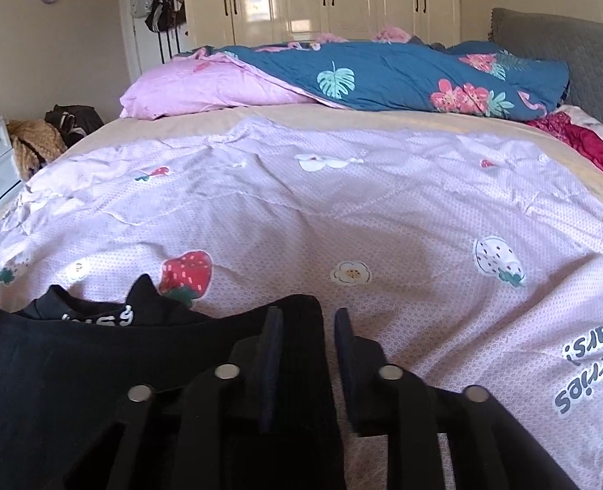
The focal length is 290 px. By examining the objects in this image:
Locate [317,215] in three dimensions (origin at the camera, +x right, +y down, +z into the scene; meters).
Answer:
(0.018, -0.032, 0.308)

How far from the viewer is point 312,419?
131 mm

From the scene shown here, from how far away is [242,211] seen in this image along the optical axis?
325mm

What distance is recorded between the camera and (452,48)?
1009 mm

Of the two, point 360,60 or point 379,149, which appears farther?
point 360,60

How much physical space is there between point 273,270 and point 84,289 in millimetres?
206

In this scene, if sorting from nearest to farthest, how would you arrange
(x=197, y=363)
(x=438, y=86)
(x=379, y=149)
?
(x=197, y=363) < (x=379, y=149) < (x=438, y=86)

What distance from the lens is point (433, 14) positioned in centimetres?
170.2

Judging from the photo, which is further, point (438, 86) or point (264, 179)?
point (438, 86)

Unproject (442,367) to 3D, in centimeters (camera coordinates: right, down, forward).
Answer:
(9.0, 7.9, 15.8)

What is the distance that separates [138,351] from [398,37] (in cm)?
129.1

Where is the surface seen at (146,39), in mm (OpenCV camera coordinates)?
(-1727, -2261, 2227)

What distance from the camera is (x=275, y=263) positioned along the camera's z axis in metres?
0.255

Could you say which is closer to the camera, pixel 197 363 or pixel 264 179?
pixel 197 363

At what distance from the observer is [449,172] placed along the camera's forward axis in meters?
0.354

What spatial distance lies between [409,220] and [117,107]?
3.244 meters

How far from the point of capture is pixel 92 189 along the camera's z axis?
0.406 m

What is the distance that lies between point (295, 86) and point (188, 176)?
555 millimetres

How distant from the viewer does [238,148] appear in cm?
47.7

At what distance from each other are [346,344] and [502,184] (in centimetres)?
38.3

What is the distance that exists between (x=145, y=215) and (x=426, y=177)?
368 millimetres

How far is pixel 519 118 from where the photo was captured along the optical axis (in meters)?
0.687

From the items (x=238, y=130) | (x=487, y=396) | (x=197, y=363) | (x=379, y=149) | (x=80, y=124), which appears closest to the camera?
(x=487, y=396)
